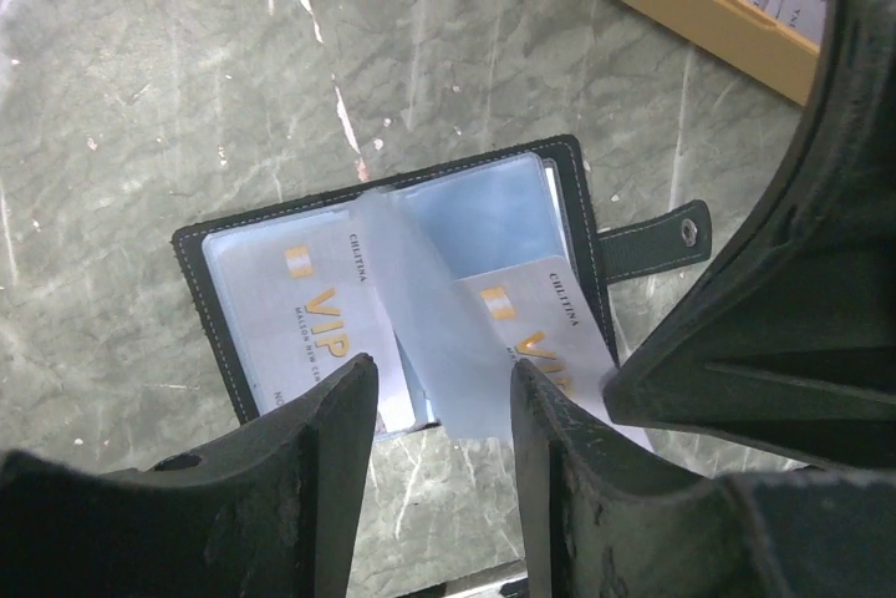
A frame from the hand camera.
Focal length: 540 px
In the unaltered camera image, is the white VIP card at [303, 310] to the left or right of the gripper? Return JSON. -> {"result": "left"}
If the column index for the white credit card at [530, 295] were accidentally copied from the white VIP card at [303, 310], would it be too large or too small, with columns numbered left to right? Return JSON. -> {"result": "too small"}
